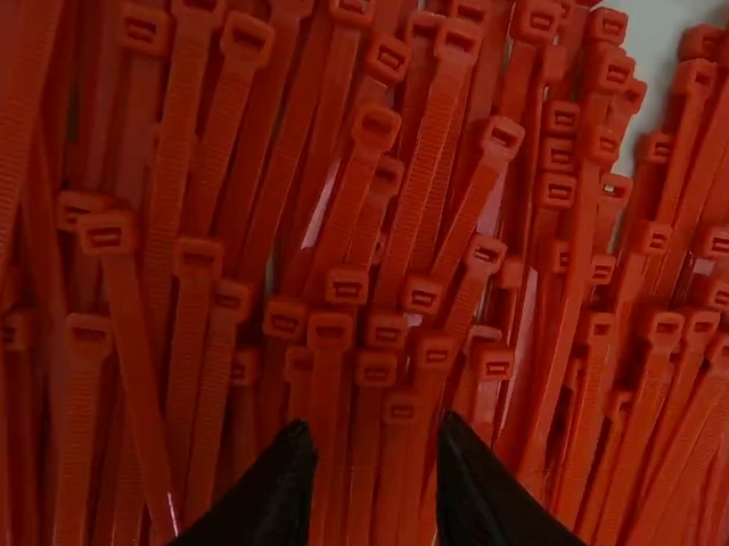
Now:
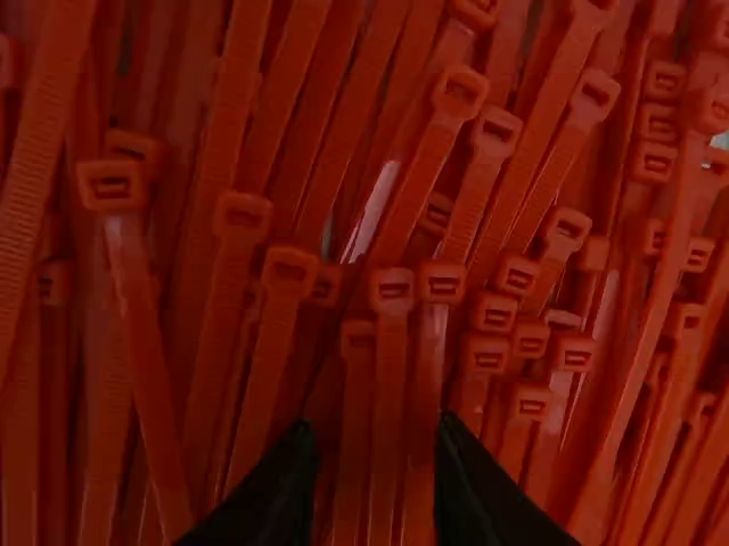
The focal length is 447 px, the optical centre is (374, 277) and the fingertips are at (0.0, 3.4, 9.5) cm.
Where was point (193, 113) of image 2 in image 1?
[138, 172]
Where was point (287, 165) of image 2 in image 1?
[229, 211]
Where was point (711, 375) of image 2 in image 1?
[626, 375]
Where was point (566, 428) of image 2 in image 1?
[500, 429]
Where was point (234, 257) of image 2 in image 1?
[192, 293]
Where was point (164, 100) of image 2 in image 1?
[111, 162]
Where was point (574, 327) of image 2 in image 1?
[495, 340]
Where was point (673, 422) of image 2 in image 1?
[594, 419]
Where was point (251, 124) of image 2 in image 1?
[190, 179]
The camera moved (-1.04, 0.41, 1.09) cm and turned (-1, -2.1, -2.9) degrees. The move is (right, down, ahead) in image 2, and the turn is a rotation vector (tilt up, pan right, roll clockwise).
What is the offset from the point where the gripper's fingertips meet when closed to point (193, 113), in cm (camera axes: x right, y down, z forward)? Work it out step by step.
In image 1: (138, 172)
Lens distortion: small
Corrected for the turn = (138, 172) rotated by (1, 2.1, 2.9) degrees = (163, 154)
Shift in y = 154 - 113 = 41 px
Pixels from centre = 154 - 277 = -123 px
Depth = (focal length * move down - pixels from centre * move ahead) / shift = (447 * 0.41 - (-123) * 1.09) / 41 = (183.27 - (-134.07)) / 41 = 317.34 / 41 = 7.7 cm
Right of the camera = (x - centre x) * depth / focal length = (193 - 374) * 7.7 / 447 = -3.1 cm
Down from the camera = (y - centre y) * depth / focal length = (113 - 277) * 7.7 / 447 = -2.8 cm
From the fingertips = (right, down, depth) - fingertips = (-3.1, -2.8, 7.7) - (0.0, 3.4, 9.5) = (-3.1, -6.2, -1.8) cm
Is that point where the fingertips would close? no
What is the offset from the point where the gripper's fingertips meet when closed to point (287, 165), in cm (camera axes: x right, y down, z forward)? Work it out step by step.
In image 1: (229, 211)
Lens distortion: small
Corrected for the turn = (229, 211) rotated by (1, 2.1, 2.9) degrees = (250, 197)
Shift in x = 250 - 287 = -37 px
Pixels from centre = 250 - 374 = -124 px
Depth = (focal length * move right - pixels from centre * move ahead) / shift = (447 * (-1.04) - (-124) * 1.09) / (-37) = (-464.88 - (-135.16)) / (-37) = -329.72 / (-37) = 8.9 cm
Right of the camera = (x - centre x) * depth / focal length = (287 - 374) * 8.9 / 447 = -1.7 cm
Down from the camera = (y - centre y) * depth / focal length = (165 - 277) * 8.9 / 447 = -2.2 cm
From the fingertips = (right, down, depth) - fingertips = (-1.7, -2.2, 8.9) - (0.0, 3.4, 9.5) = (-1.7, -5.6, -0.6) cm
Is that point where the fingertips would close? no
